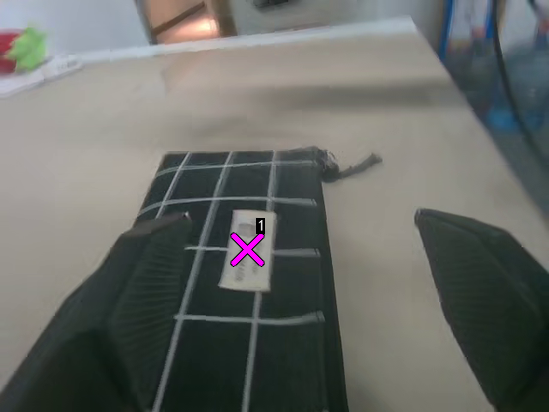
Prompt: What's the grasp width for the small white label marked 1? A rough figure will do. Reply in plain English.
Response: The breadth of the small white label marked 1 is about 24 millimeters.

